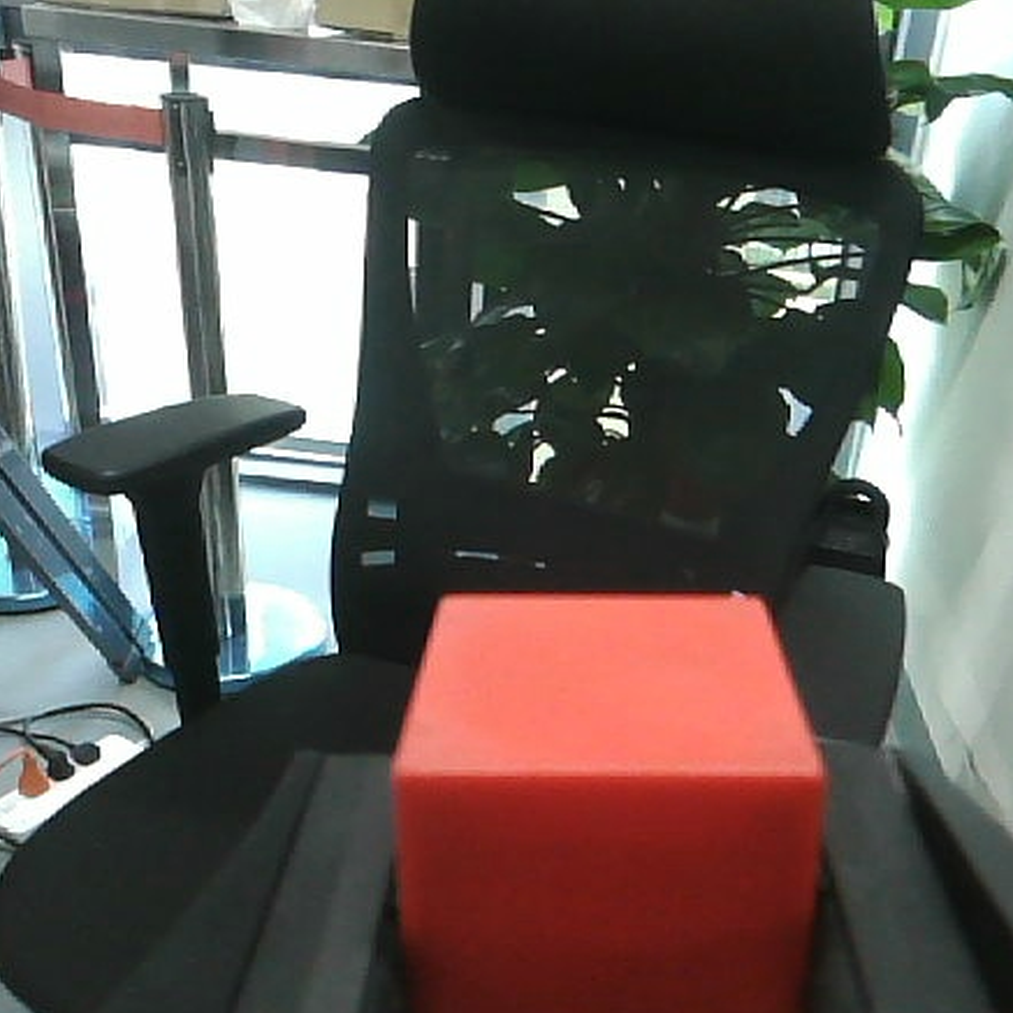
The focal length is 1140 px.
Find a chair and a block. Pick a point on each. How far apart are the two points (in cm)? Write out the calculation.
Chair: pixel (615, 346), depth: about 100.0 cm
Block: pixel (610, 835), depth: about 8.5 cm
Gap in the image plane: about 17.2 cm
Depth gap = 100.0 - 8.5 = 91.5 cm
Straight-line distance = sqrt(gap in the image plane^2 + depth gap^2) = sqrt(17.2^2 + 91.5^2) = 93.1 cm
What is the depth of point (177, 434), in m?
0.917
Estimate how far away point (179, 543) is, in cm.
95.1
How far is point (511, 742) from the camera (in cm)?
8.7
